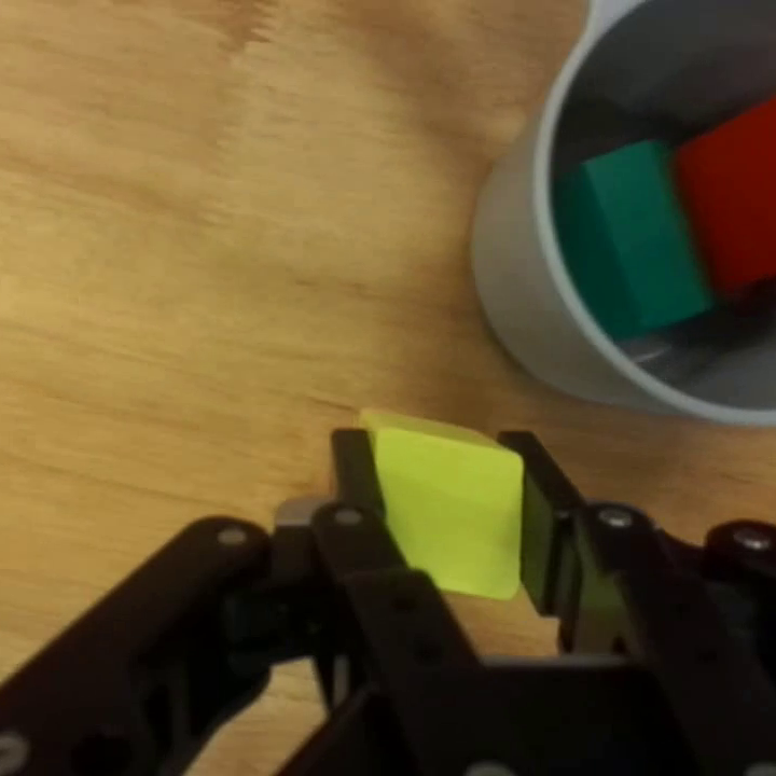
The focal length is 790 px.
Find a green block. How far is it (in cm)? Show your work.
Pixel: (623, 227)
Edges: (603, 155), (653, 329)
Size in pixels = √((653 - 603)² + (329 - 155)²) = 181 px
True size ≈ 4.0 cm
Depth = focal length × true size / size in pixels = 790 × 4.0 / 181 = 17.5 cm
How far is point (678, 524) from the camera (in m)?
0.20
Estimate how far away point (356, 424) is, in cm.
19.6
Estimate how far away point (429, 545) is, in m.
0.15
